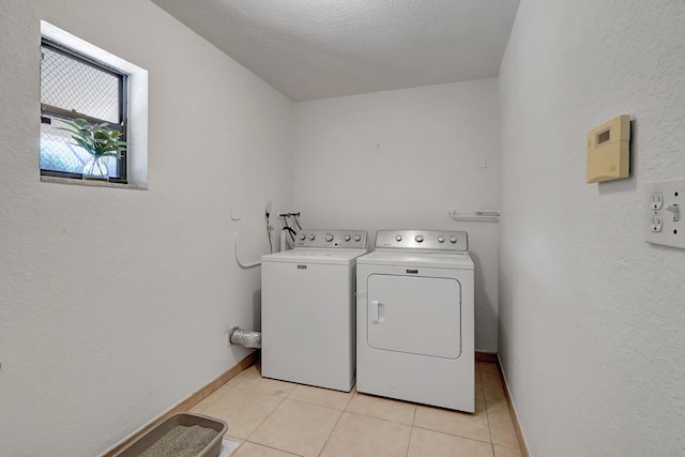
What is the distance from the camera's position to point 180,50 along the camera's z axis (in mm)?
1854

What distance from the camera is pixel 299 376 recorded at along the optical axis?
221 cm

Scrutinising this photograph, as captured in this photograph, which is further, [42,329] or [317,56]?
[317,56]

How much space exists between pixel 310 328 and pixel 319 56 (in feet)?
6.32

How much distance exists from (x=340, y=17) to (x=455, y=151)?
143 centimetres

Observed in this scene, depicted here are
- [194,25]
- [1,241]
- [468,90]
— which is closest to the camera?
[1,241]

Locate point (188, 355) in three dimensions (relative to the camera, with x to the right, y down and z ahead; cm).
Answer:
(-94, 78, 192)

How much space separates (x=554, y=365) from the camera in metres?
1.08

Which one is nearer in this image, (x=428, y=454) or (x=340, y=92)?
(x=428, y=454)

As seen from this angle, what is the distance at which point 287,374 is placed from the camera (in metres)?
2.24

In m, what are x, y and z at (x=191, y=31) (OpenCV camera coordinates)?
(-0.93, -1.21, 1.92)

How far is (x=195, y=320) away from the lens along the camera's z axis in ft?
6.45

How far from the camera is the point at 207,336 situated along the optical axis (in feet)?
6.75

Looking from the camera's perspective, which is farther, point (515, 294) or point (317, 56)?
point (317, 56)

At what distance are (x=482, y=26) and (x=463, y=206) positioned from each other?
1301 mm

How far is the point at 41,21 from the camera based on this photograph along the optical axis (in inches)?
48.4

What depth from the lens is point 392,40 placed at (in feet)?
6.64

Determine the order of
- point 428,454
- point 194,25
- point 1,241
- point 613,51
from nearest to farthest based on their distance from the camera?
point 613,51, point 1,241, point 428,454, point 194,25

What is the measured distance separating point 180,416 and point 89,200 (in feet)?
4.03

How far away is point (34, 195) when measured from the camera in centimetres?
120

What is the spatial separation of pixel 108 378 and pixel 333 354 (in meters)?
1.24

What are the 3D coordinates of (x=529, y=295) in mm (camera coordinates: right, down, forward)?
(875, 316, 1464)

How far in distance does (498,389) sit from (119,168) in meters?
2.72
